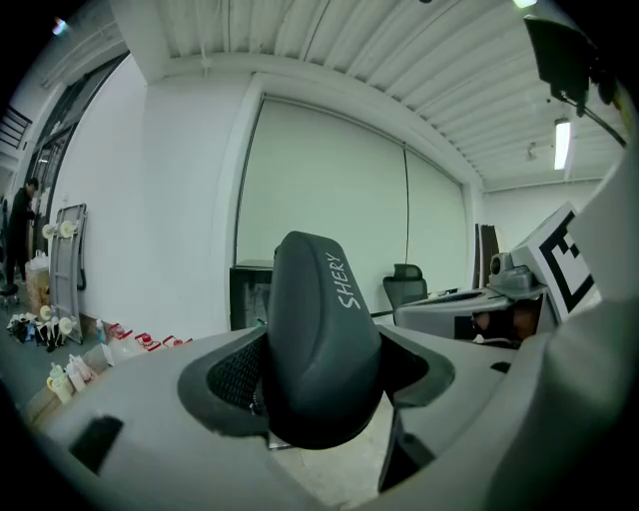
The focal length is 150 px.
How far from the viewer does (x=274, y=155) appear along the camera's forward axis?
1.135m

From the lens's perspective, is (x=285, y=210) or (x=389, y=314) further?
(x=389, y=314)

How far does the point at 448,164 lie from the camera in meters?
1.865

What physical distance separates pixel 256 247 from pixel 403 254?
157.9 cm

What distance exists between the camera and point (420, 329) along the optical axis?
0.113m

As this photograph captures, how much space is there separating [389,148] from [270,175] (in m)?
1.521

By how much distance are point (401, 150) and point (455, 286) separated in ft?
8.241

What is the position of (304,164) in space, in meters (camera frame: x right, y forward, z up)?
(-0.148, 1.227, 0.812)

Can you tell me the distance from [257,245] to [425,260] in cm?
205.3

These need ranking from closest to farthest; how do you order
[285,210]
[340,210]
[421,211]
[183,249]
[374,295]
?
1. [183,249]
2. [285,210]
3. [340,210]
4. [374,295]
5. [421,211]

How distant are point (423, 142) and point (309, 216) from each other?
6.534 feet

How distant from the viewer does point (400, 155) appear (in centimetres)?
163.3

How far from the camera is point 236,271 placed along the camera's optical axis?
410 millimetres

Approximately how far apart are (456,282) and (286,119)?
11.674 ft

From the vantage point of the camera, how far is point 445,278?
2040mm

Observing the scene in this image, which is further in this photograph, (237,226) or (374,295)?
(374,295)

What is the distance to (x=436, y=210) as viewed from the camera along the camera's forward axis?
1904 millimetres

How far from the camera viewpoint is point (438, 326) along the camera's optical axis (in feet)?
0.328

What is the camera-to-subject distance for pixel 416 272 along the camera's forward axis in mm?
1387

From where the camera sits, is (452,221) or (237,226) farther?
(452,221)

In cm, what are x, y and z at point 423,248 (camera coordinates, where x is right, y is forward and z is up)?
(138.0, 178.6, 8.8)

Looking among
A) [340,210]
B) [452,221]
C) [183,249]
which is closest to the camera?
[183,249]

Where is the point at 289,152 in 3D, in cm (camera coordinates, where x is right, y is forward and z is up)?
(-28.1, 117.8, 91.5)
